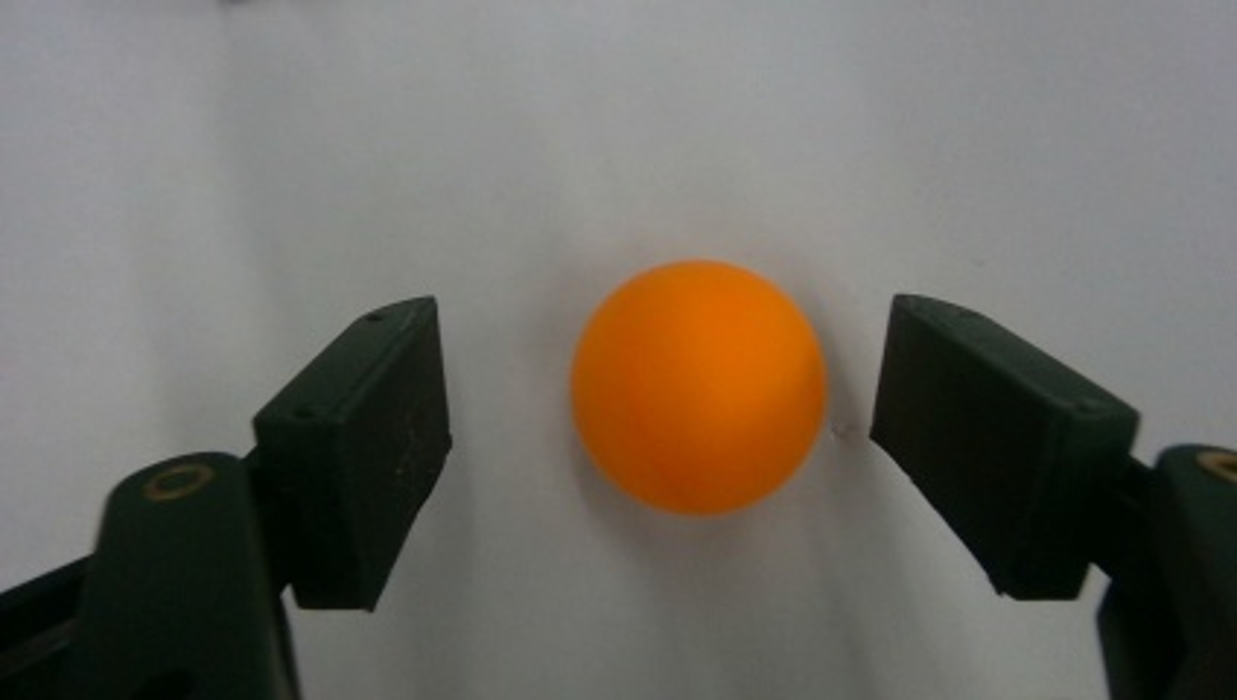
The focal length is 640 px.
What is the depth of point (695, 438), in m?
0.089
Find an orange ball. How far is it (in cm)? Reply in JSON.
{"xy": [695, 389], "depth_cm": 8.8}
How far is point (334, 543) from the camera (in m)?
0.068
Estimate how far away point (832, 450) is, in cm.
11.9
